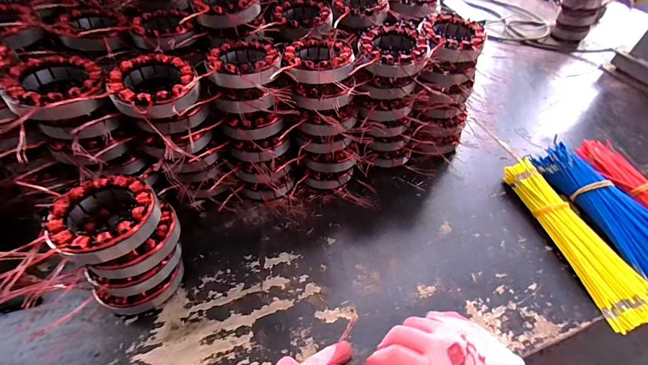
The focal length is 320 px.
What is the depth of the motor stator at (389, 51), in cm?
41.2
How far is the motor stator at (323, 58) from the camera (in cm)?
39.2
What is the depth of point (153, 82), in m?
0.326
